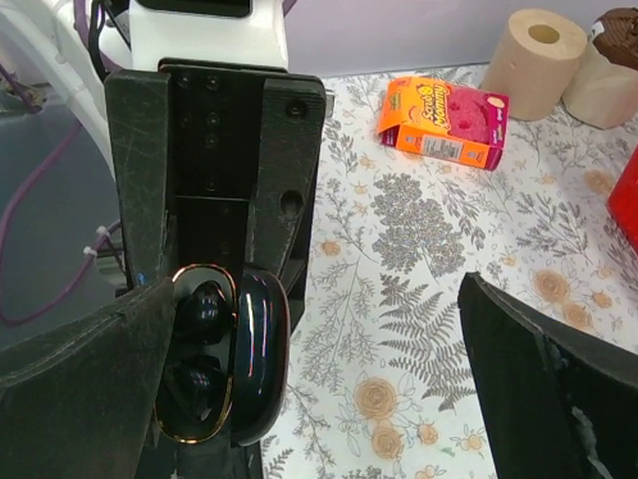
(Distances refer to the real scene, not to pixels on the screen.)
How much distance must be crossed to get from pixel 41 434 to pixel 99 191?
594mm

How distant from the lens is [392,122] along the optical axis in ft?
2.116

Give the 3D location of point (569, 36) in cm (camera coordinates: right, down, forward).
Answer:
(32.3, -26.2, 63.4)

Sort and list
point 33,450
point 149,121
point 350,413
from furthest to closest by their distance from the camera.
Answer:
1. point 350,413
2. point 149,121
3. point 33,450

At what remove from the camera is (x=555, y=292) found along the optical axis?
0.554 metres

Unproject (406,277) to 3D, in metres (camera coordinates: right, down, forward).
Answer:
(0.098, 0.042, 0.562)

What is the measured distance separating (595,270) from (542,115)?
0.245 meters

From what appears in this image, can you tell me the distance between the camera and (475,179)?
640 millimetres

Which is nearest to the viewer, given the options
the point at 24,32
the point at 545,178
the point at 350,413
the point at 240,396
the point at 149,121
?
the point at 240,396

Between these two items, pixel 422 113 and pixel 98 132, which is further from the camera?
pixel 422 113

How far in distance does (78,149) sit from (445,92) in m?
0.492

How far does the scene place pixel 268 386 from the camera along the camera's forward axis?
0.459 ft

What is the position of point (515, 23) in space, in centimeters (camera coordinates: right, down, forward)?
(25.7, -28.2, 64.2)

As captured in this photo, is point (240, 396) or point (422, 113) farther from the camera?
point (422, 113)

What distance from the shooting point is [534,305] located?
0.546m

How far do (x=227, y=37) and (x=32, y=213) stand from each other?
0.519 m

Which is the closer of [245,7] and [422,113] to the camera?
[245,7]

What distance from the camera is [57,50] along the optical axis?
396mm

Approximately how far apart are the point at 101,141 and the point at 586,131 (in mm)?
621

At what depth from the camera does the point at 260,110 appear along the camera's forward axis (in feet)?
0.613

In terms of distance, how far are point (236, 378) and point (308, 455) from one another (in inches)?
14.13

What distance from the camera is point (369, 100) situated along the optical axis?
28.16 inches

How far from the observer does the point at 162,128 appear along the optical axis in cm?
17.3
